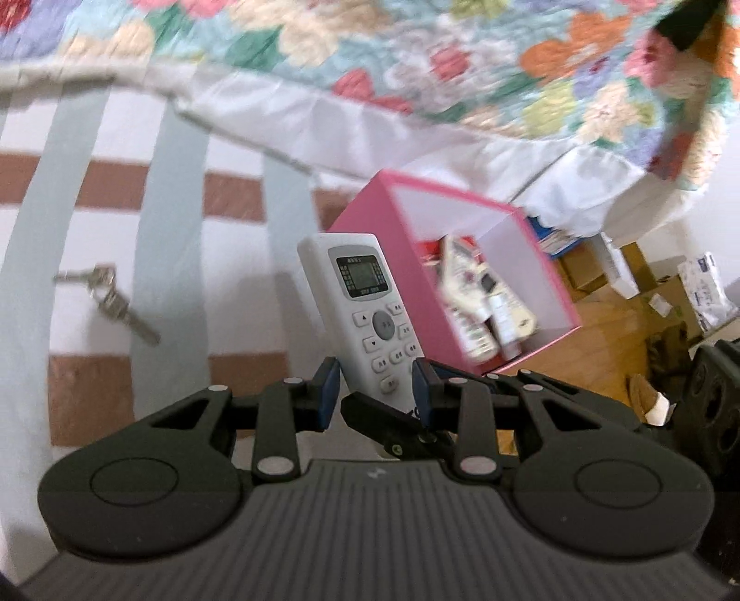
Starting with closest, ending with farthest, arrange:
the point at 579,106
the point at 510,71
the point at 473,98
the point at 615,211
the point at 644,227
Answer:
the point at 510,71
the point at 473,98
the point at 579,106
the point at 644,227
the point at 615,211

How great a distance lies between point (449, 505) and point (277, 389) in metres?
0.065

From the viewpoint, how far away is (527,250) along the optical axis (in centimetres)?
47.7

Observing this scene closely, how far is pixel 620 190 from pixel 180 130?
0.721 meters

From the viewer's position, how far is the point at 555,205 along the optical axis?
0.573 m

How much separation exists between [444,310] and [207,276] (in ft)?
0.661

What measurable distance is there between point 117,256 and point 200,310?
91 millimetres

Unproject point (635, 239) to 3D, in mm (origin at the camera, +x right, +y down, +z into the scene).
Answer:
(570, -103, 590)

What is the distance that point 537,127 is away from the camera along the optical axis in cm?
45.3

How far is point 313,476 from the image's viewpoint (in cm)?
5.5

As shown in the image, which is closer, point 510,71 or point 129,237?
point 129,237

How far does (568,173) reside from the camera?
56.3 centimetres

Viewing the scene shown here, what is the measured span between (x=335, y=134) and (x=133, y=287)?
0.278 meters

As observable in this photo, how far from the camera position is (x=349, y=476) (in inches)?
2.17

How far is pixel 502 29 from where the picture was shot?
265 mm

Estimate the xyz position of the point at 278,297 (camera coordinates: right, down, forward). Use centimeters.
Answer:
(-8.8, 1.0, 31.1)

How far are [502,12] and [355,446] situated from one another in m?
0.441

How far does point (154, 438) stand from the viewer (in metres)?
0.059

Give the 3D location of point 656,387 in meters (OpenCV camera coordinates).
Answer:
(1.137, 0.406, 0.992)

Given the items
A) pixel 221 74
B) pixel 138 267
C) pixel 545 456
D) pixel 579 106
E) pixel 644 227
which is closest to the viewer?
pixel 545 456

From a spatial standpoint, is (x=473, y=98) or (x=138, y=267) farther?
(x=473, y=98)

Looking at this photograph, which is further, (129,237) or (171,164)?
(171,164)

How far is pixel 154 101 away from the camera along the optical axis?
280 mm
